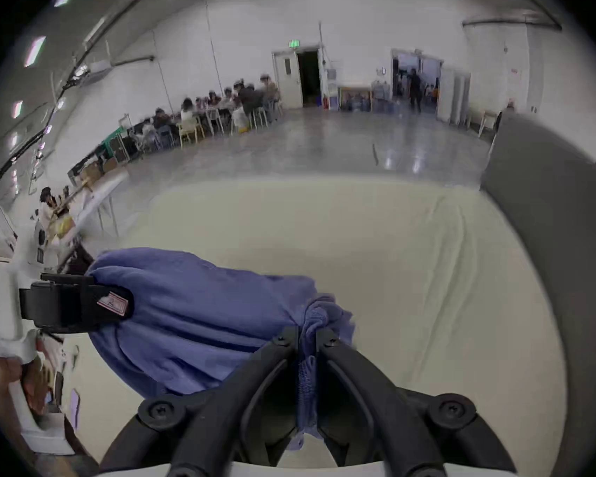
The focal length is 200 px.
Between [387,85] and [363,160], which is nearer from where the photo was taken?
[363,160]

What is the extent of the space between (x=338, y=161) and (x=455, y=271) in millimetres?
1966

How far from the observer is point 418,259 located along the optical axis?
492 millimetres

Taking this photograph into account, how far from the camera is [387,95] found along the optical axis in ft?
14.22

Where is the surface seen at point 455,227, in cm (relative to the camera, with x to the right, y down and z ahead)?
(54.8, -4.7, 55.5)

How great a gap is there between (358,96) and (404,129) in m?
2.45

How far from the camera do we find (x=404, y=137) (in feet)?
9.05

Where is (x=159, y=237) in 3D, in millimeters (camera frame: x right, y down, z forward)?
(-610, -12, 748)

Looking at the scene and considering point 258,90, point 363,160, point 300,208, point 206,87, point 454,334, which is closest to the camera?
point 454,334

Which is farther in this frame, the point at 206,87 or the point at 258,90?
the point at 206,87

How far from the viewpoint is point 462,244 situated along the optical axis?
0.50 metres

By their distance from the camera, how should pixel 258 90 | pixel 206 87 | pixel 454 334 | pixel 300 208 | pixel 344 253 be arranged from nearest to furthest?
pixel 454 334
pixel 344 253
pixel 300 208
pixel 258 90
pixel 206 87

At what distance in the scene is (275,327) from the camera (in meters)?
0.15

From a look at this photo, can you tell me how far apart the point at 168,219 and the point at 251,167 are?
1662mm

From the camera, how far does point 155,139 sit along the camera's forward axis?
4.40m

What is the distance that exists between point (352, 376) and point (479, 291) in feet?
1.86

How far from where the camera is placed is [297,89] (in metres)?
5.28

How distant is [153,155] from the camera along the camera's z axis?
15.758ft

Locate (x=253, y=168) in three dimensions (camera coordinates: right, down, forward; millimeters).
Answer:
(-538, -847, 2292)

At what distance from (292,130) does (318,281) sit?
11.836ft

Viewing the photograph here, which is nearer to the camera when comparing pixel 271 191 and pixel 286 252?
pixel 286 252

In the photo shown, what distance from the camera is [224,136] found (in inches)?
159.70

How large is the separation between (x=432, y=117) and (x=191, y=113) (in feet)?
21.75
